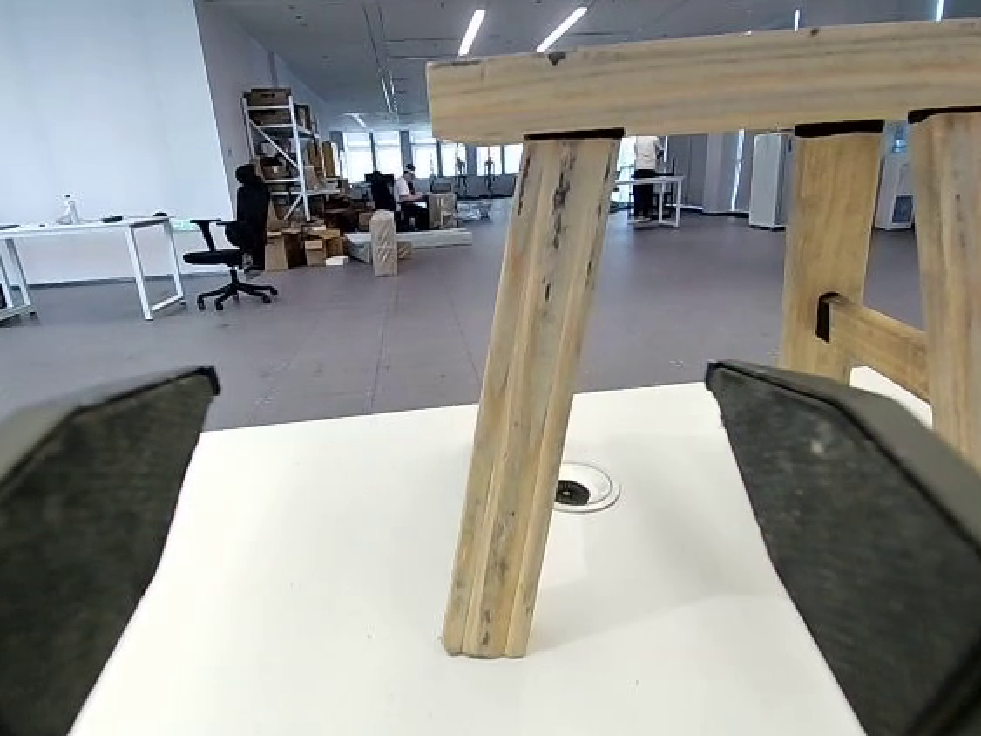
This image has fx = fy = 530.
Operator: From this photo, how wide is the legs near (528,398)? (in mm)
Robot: 36 millimeters
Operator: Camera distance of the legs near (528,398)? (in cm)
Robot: 20.6 centimeters
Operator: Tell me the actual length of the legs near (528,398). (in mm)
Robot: 211 millimeters
